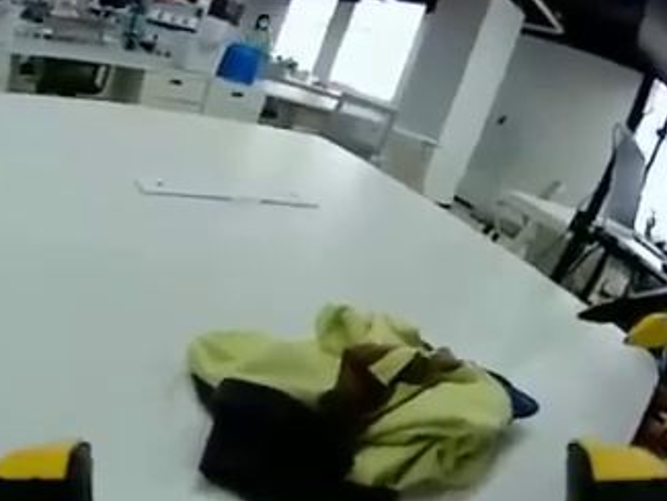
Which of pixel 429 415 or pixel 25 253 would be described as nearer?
pixel 429 415

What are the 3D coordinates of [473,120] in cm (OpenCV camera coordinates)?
(162.5, -152.4, 470.9)

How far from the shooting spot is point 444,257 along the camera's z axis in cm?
69.8

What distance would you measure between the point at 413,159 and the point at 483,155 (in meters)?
1.738

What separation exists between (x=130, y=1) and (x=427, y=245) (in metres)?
6.516

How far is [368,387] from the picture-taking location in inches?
9.80

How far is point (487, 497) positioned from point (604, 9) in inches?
198.17

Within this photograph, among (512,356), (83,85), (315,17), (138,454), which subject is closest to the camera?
(138,454)

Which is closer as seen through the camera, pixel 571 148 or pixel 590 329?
pixel 590 329

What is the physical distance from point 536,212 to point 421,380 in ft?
7.597

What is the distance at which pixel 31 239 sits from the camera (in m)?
0.337

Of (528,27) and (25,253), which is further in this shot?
(528,27)

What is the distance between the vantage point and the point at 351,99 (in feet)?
9.754

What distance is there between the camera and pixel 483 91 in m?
4.594

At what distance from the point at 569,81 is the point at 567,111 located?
423 mm

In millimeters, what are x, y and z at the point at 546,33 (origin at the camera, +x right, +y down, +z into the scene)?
(2816, -2873, 4697)

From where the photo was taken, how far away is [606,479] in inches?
3.03

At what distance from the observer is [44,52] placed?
178.0 centimetres

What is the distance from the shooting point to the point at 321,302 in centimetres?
43.1

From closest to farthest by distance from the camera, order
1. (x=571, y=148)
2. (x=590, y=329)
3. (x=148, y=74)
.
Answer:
1. (x=590, y=329)
2. (x=148, y=74)
3. (x=571, y=148)

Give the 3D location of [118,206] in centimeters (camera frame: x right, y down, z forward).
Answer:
(-25.1, -5.3, 46.0)

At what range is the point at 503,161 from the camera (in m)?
5.229

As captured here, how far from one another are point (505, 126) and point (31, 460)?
586.9cm
